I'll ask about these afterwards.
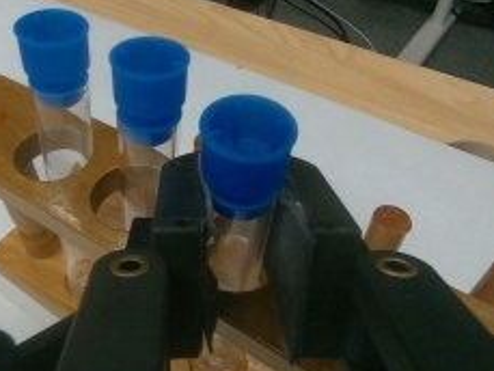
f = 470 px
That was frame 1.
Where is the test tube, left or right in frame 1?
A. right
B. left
B. left
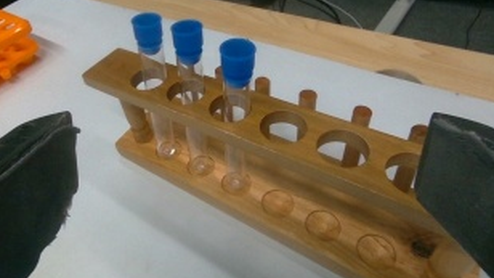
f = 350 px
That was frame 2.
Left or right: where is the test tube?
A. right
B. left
B. left
